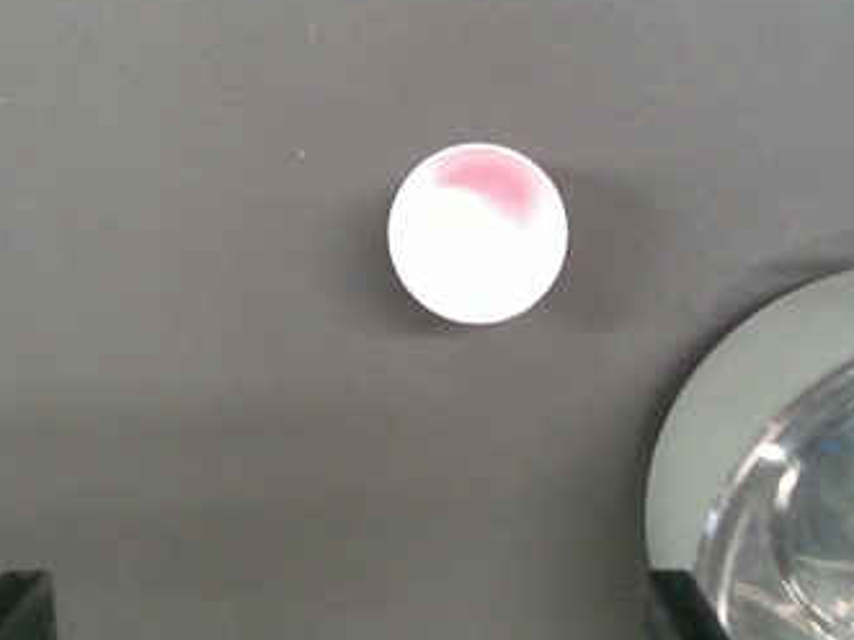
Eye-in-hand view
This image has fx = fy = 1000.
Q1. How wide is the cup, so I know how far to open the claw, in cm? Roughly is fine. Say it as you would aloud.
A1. eight centimetres

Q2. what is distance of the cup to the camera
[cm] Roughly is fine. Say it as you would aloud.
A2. forty-eight centimetres

